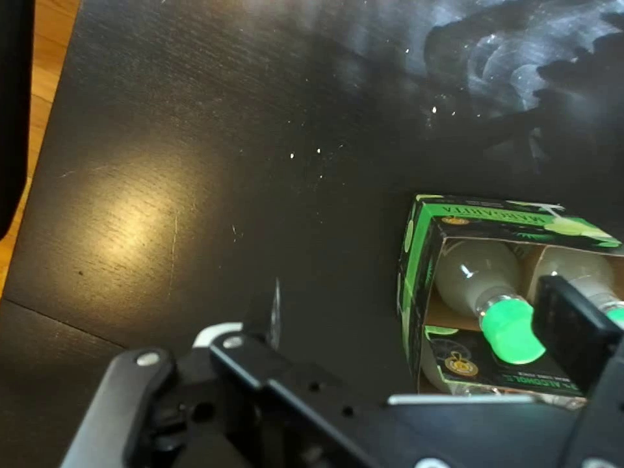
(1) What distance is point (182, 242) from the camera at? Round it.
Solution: 39cm.
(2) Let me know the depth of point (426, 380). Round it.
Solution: 30cm.
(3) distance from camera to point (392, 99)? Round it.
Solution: 34cm.
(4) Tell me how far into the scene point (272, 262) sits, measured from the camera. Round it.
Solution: 39cm.
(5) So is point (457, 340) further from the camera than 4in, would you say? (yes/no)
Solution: Yes.
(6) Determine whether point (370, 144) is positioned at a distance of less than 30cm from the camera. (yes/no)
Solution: No.
